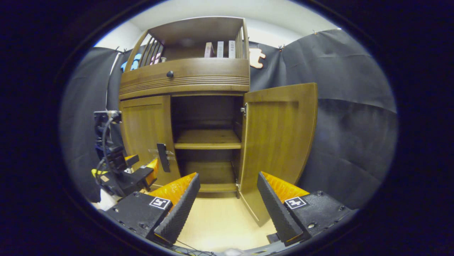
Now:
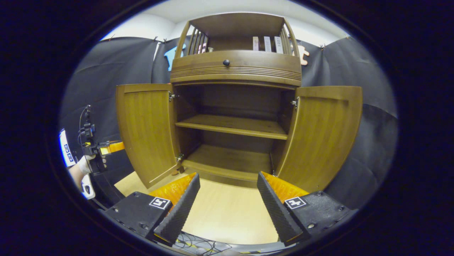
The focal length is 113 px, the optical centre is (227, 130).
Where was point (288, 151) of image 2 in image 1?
[244, 159]
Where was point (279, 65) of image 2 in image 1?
[226, 71]
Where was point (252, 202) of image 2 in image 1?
[224, 211]
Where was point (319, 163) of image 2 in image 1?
[278, 171]
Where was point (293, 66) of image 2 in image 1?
[240, 71]
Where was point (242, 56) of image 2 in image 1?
[188, 65]
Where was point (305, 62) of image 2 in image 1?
[261, 65]
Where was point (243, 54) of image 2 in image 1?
[189, 63]
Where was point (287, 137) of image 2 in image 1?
[240, 145]
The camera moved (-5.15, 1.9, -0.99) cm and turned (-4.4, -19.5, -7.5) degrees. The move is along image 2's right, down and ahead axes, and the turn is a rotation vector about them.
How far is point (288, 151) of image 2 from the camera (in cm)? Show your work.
Match in image 1: (244, 159)
Lens distortion: too large to triangulate
Estimated depth ≈ 40.4 cm
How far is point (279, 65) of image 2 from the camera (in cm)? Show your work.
Match in image 1: (226, 71)
Lens distortion: too large to triangulate
Estimated depth ≈ 32.3 cm
